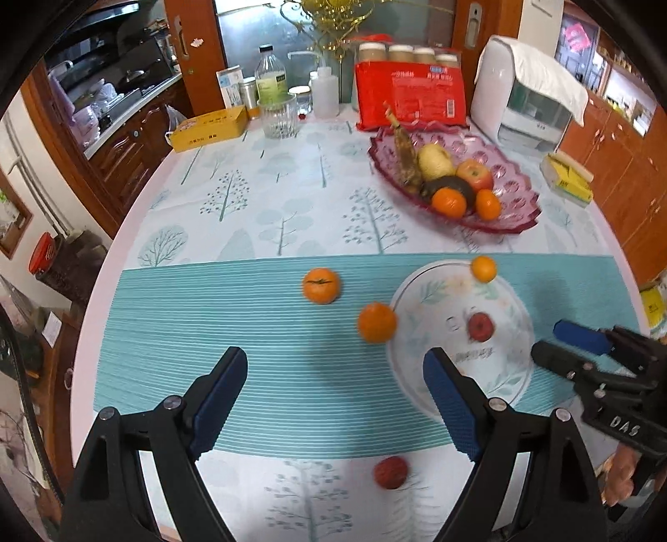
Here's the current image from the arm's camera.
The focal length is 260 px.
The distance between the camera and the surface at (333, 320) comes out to 27.6 cm.
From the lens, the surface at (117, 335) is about 26.5 cm away.
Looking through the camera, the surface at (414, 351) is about 25.6 cm away.
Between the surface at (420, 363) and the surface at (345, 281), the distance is 12.6 cm.
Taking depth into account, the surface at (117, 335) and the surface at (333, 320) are 31.1 cm apart.
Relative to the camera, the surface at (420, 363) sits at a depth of 24.9 cm.
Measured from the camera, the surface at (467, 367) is 24.3 cm away.
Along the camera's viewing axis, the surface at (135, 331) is 26.9 cm out.
